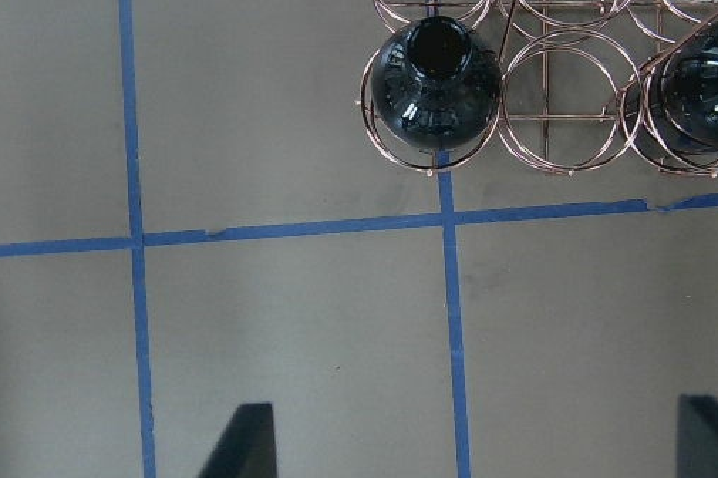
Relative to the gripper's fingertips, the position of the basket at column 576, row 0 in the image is higher.
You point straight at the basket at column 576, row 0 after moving 105 millimeters right and 156 millimeters up.
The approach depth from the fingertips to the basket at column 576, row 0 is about 359 millimeters.
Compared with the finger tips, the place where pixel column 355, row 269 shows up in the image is higher.
